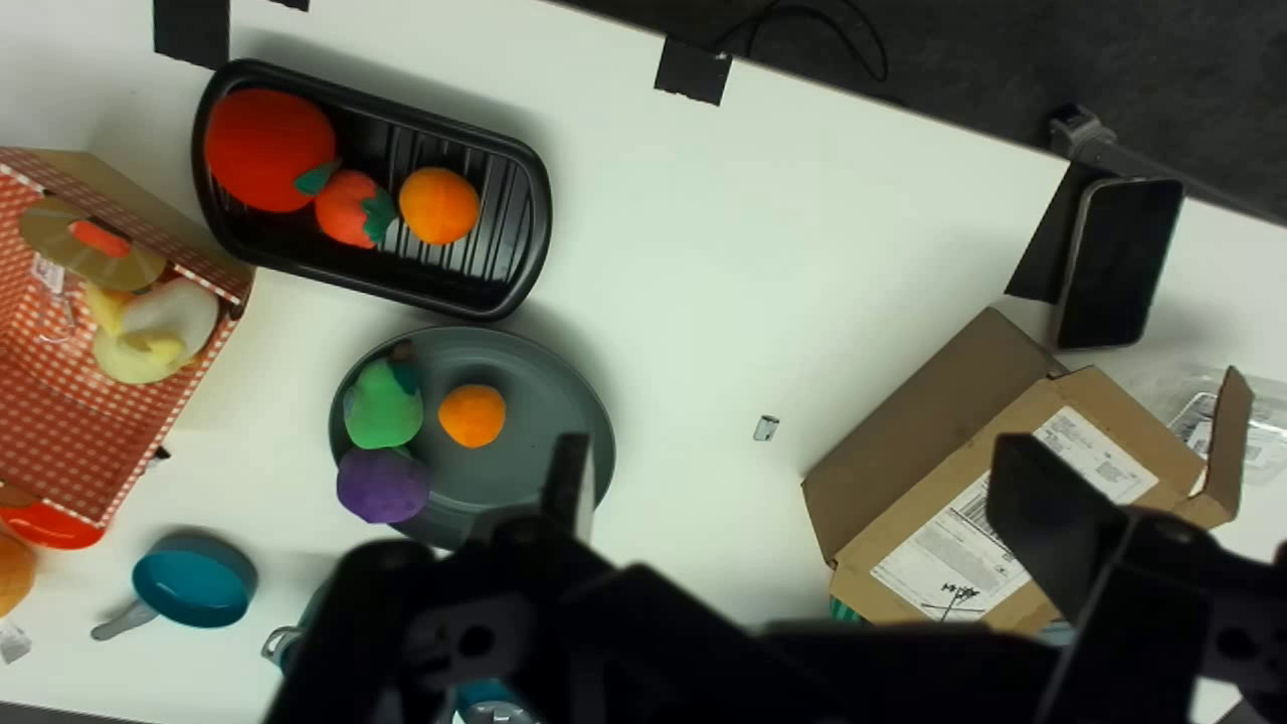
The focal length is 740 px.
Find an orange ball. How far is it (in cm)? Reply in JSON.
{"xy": [440, 204], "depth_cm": 54.3}
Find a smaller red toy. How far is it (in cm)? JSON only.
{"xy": [347, 207], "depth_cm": 53.5}
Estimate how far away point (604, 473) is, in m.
0.700
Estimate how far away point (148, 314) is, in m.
0.488
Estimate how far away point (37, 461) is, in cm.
60.7
